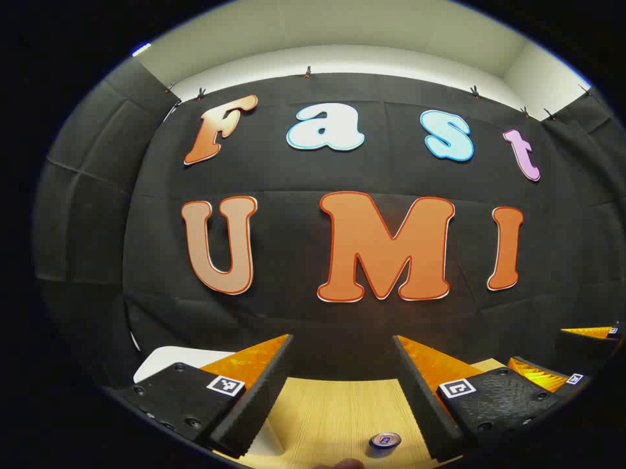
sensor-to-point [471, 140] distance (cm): 51.0
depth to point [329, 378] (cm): 55.5
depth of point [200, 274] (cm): 63.4
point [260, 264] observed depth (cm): 60.0
